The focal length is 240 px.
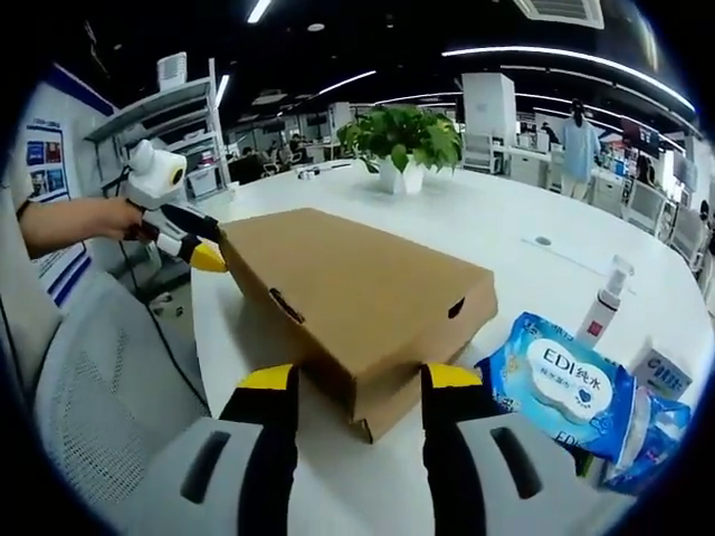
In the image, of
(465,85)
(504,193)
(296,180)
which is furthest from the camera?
(465,85)

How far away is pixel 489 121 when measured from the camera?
3.79m

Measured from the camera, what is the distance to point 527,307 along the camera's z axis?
247mm

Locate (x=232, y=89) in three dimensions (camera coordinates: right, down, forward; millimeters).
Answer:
(-2715, -3770, 3499)

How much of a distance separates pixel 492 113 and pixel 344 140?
16.580 ft

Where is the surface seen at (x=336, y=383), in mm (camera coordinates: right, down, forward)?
(-10, 53, 95)

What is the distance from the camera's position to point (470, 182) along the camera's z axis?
0.80m

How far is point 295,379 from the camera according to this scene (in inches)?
3.77

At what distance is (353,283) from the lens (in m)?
0.14

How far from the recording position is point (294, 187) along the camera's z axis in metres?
1.00

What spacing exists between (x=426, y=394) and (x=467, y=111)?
229.77 inches

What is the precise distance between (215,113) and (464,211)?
225.6 centimetres

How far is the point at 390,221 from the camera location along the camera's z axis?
52.5cm

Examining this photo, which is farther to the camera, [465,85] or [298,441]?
[465,85]

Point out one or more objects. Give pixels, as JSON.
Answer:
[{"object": "blue wipes pack", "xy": [564, 385]}]

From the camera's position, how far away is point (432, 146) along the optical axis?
56.4cm

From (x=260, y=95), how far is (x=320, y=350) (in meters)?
6.60

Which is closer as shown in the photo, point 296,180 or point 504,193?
point 504,193
